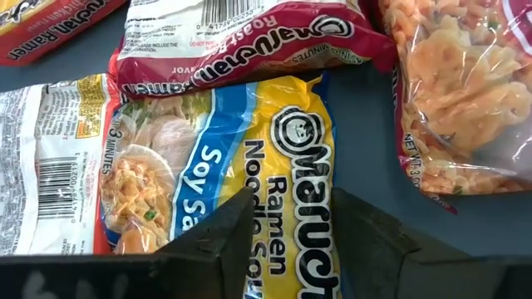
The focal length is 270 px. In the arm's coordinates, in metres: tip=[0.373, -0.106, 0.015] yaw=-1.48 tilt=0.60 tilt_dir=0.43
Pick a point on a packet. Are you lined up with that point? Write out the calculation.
Packet: pixel (208, 142)
Going straight down, the gripper lands at: (293, 198)
Offset right in the image: about -0.034 m
Offset up in the image: about 0.023 m
Image right, in the arm's axes = (cos(yaw), sin(yaw)) = (cos(-1.48), sin(-1.48)) = (0.091, -0.996)
Image up, in the arm's axes = (-sin(yaw), cos(yaw)) = (0.996, 0.091)
Move = offset right * image right + offset up * image up = -0.034 * (0.091, -0.996) + 0.023 * (0.996, 0.091) = (0.020, 0.036) m
New position = tip + move = (0.373, -0.106) + (0.020, 0.036) = (0.393, -0.070) m
Length of the move = sqrt(0.020^2 + 0.036^2) = 0.041 m
Lined up (within 0.02 m)? 0.041 >= 0.02, so no
